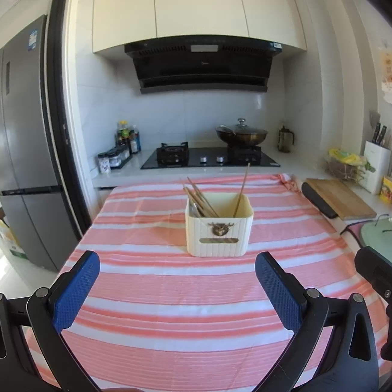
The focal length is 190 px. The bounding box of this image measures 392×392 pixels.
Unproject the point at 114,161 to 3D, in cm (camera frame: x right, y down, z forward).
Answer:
(-44.1, -19.5, 94.3)

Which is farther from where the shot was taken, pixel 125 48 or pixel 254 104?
pixel 254 104

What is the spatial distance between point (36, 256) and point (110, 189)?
42.62 inches

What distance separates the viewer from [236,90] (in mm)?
1176

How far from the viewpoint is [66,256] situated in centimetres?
103.4

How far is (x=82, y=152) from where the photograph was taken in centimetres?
75.1

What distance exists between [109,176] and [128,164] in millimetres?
174

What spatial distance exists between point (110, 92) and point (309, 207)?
131.0cm

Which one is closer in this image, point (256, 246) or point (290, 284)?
point (290, 284)

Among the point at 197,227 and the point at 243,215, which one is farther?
the point at 243,215

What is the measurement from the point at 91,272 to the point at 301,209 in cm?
73.0

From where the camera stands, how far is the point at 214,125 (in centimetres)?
129.6

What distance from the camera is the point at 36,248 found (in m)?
1.04

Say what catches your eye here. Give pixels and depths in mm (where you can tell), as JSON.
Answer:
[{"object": "small brass emblem", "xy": [219, 229], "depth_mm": 417}, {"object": "single wooden chopstick", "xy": [241, 189]}]

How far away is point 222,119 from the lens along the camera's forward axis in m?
1.28

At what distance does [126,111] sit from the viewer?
1.22 m

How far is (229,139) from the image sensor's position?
39.23 inches

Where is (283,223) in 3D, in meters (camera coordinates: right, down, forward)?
(0.297, 0.090, 0.577)
